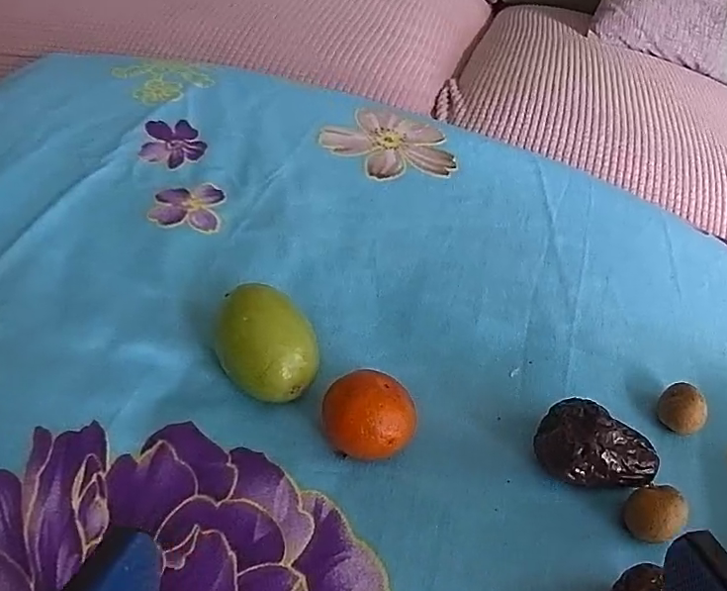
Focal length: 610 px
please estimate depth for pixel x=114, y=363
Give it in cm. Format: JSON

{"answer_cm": 23.0}

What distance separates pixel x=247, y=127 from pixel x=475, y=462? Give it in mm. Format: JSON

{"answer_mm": 248}

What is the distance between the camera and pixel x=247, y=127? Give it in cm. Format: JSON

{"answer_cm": 36.6}

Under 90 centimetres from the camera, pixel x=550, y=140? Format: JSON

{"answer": true}

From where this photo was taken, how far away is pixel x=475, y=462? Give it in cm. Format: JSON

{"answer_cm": 22.9}

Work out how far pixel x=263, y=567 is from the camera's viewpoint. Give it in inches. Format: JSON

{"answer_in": 7.2}

